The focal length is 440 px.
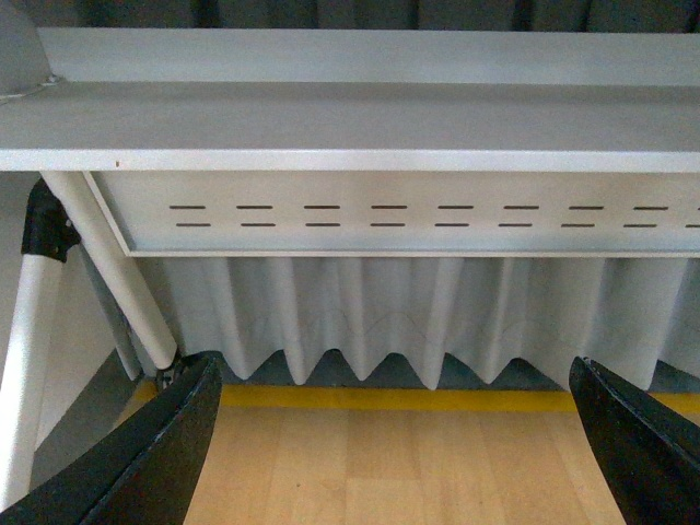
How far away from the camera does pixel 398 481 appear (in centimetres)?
68.5

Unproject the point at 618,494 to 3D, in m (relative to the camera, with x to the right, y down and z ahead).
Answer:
(0.052, 0.044, 0.083)

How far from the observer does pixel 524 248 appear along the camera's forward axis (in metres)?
0.594

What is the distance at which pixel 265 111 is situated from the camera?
463 millimetres

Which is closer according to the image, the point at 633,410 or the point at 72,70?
the point at 633,410

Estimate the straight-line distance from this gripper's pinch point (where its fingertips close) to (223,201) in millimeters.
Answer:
461

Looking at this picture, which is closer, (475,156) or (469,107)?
(475,156)

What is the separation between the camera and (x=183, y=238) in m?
0.557

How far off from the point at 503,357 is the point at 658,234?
0.322 m

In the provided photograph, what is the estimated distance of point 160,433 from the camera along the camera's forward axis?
0.241ft

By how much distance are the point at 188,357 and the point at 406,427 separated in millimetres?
415

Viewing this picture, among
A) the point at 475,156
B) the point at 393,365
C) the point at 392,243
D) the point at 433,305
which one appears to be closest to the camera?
the point at 475,156

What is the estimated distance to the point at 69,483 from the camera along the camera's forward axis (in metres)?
0.063

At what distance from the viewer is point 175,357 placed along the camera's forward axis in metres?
0.762

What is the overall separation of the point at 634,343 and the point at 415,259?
15.36 inches

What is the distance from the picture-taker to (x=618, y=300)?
68.6 cm

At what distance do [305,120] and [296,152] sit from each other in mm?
69

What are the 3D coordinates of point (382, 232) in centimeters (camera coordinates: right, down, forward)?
(4.3, -4.8, 57.3)

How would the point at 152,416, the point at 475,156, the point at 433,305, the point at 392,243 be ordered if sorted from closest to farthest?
the point at 152,416, the point at 475,156, the point at 392,243, the point at 433,305

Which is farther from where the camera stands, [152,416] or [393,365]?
[393,365]

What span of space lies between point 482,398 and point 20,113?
82.5cm

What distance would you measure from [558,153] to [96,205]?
0.519 metres

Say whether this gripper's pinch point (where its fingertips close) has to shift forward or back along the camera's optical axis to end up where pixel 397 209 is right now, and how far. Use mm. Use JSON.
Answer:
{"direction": "forward", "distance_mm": 443}

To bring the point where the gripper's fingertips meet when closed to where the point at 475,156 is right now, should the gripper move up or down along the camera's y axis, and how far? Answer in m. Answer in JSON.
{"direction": "up", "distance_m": 0.127}

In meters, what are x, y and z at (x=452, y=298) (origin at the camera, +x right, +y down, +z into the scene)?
(0.158, 0.045, 0.671)

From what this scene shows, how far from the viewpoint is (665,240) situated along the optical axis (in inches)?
23.01

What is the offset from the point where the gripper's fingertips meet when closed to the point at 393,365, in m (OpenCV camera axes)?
(0.074, 0.164, 0.732)
